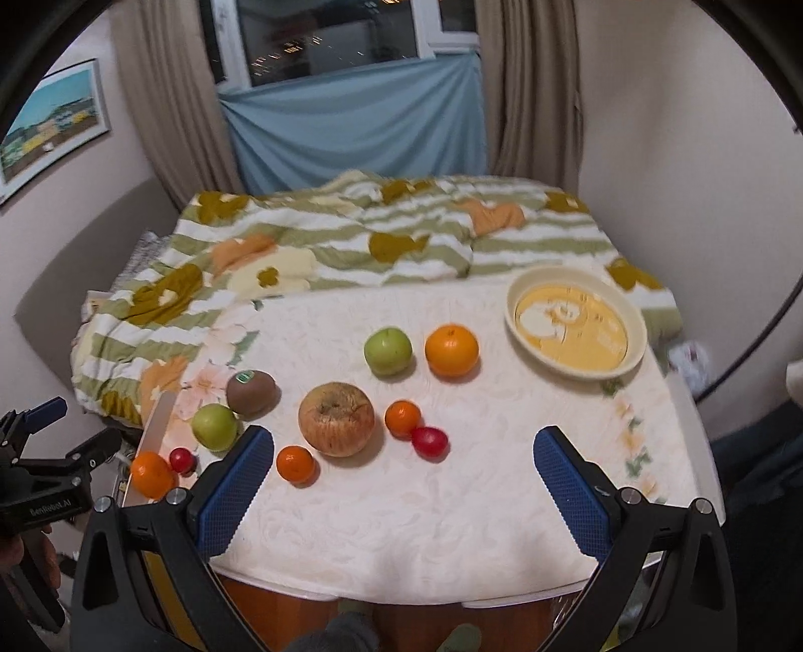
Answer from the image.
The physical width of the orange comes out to 2.3 in.
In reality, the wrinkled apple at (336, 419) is 2.8 in wide.
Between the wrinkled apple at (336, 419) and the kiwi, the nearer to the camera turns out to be the wrinkled apple.
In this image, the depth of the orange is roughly 12.1 in.
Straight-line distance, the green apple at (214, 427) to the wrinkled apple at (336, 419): 5.9 in.
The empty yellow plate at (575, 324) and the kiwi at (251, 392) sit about 16.0 in from each other.
